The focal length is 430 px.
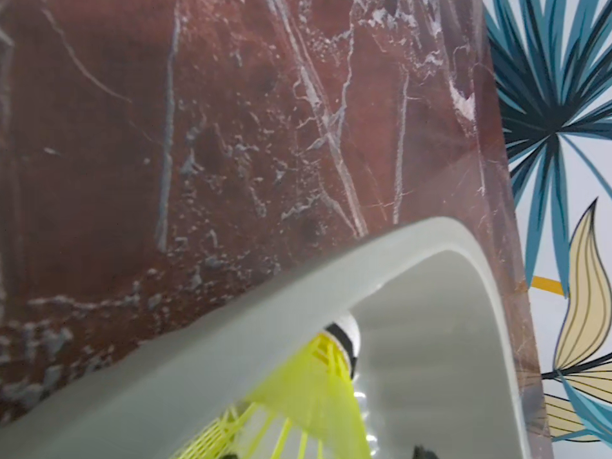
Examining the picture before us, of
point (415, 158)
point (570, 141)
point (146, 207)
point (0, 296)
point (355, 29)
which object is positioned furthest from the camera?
point (570, 141)

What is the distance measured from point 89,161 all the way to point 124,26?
0.119 ft

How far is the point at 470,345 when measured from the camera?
0.15 metres

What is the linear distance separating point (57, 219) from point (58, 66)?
0.03 meters

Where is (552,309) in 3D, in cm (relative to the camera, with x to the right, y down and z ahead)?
(31.3, 9.5, 53.5)

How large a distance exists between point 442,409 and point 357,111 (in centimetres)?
12.9

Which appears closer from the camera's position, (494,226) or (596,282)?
(494,226)

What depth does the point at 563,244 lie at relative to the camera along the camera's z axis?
504 mm

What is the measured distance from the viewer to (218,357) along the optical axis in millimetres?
50

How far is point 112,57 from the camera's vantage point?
11.1 centimetres

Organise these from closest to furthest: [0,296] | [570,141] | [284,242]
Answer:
[0,296] < [284,242] < [570,141]

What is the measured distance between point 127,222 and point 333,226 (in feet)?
0.30

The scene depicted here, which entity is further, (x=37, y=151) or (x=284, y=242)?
(x=284, y=242)

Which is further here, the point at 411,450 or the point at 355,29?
the point at 355,29

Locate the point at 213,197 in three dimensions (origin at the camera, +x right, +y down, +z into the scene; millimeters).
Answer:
(-28, -9, 132)

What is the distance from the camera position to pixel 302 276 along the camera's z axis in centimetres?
6.4

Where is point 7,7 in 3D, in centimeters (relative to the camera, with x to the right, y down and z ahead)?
(-6.2, -4.4, 9.4)

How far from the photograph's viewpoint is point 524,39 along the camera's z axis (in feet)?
1.54

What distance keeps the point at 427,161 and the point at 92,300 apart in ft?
0.73

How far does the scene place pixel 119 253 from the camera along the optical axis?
10.7 centimetres

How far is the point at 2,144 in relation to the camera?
9.1cm

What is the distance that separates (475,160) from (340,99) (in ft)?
0.69

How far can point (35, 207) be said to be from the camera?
9.4 cm
